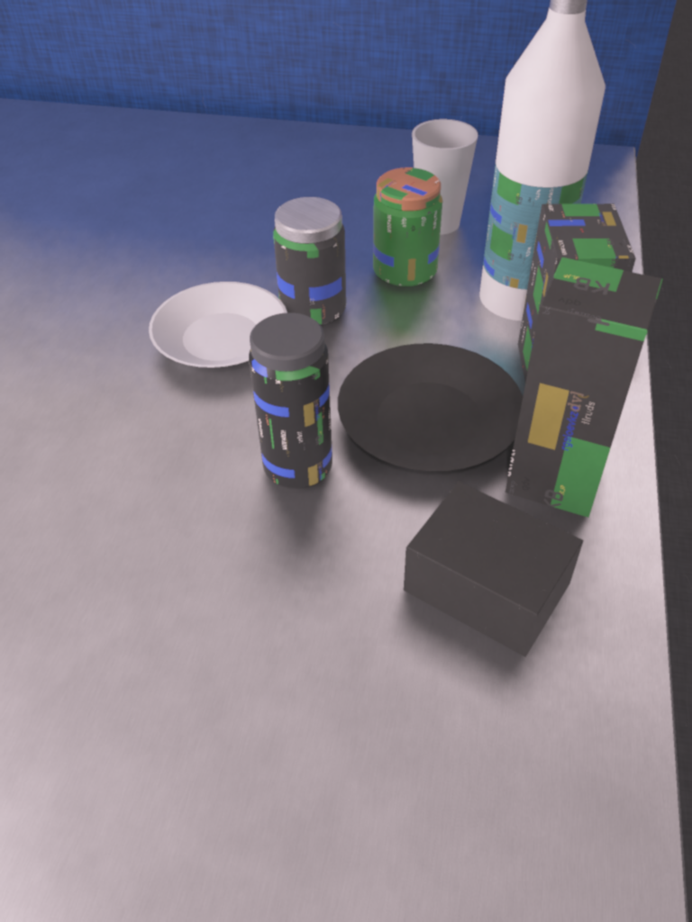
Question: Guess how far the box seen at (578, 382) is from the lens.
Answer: Looks like 61.0 cm.

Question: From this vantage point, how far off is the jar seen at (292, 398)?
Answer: Roughly 64.6 cm from the viewpoint.

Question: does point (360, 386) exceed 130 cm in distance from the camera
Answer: No

